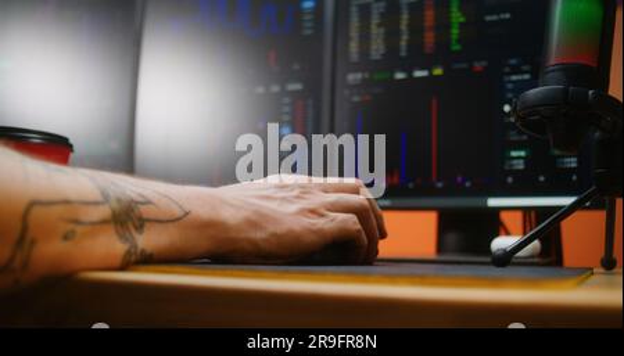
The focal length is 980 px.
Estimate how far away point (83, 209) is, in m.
1.03
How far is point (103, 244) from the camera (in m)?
1.02
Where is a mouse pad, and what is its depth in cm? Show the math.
Position in the image: (391, 274)
Edges: (146, 266), (587, 274)
Size in pixels = √((587 − 146)² + (274 − 266)²) = 441 px
True size ≈ 42.0 cm
Distance from the camera = focal length × true size ÷ size in pixels = 980 × 42.0 ÷ 441 = 93.3 cm
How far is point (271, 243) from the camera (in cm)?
116.6
